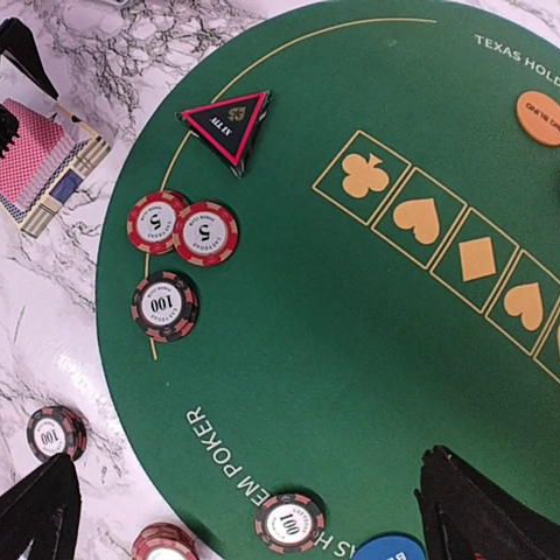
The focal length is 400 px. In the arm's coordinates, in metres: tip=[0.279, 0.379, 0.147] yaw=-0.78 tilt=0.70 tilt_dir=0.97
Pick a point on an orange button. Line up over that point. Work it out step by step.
Orange button: at (543, 117)
Spot straight below the gripper: (284, 420)
Error right in the image ≈ 0.210 m
Error up in the image ≈ 0.201 m
Image right, in the arm's axes = (cos(yaw), sin(yaw)) = (cos(-0.78), sin(-0.78)) = (0.711, -0.703)
Image up, in the arm's axes = (-sin(yaw), cos(yaw)) = (0.703, 0.711)
Move = error right × image right + error up × image up = 0.210 × (0.711, -0.703) + 0.201 × (0.703, 0.711) = (0.291, -0.005) m
Goal = tip + move = (0.279, 0.379) + (0.291, -0.005) = (0.570, 0.374) m
Length of the move = √(0.291² + (-0.005)²) = 0.291 m
Already lined up (within 0.02 m)? 0.291 ≥ 0.02, so no
